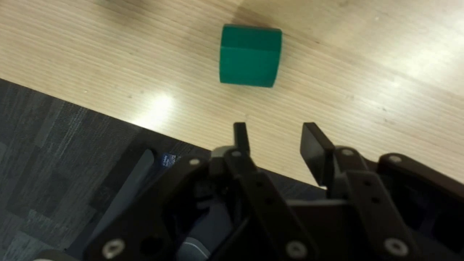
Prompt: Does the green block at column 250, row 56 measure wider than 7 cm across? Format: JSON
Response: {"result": false}

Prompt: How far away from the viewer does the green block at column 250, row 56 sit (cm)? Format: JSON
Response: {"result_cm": 16.2}

